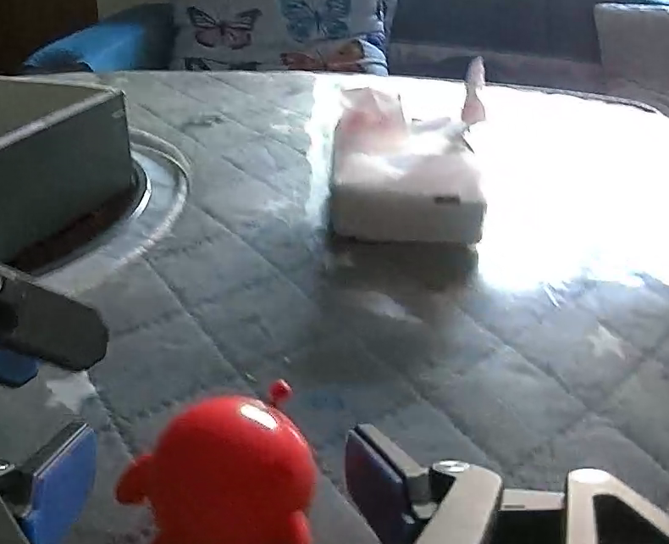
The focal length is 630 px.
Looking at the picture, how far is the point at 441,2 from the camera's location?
1.767 metres

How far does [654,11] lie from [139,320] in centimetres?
189.6

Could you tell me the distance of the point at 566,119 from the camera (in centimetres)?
56.4

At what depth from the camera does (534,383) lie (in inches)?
10.06

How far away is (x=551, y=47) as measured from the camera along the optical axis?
1.781 metres

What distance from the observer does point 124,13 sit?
66.90 inches

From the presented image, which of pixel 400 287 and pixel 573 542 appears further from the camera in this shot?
pixel 400 287

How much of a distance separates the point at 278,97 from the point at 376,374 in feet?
1.245

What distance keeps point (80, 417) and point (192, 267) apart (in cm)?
11.4

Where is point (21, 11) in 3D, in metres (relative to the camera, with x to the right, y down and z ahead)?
(-1.197, -1.055, 2.135)

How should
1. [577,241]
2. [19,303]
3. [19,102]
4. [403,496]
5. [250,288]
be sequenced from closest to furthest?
[403,496] < [19,303] < [250,288] < [577,241] < [19,102]

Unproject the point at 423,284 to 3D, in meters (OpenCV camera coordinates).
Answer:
(0.045, 0.006, 0.315)

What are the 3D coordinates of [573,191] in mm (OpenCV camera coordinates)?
(171, -56, 424)

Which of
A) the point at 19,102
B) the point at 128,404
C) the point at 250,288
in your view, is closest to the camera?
the point at 128,404

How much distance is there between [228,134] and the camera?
483 millimetres

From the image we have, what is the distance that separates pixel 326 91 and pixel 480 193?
300 mm

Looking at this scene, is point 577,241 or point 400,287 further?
point 577,241

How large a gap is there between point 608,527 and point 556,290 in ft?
0.813

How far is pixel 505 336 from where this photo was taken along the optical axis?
0.925ft

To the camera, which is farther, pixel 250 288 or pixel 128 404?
pixel 250 288

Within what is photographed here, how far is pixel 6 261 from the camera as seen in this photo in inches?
12.64

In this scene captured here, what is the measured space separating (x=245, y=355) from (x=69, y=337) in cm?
12.3

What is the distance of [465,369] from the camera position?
26.1cm
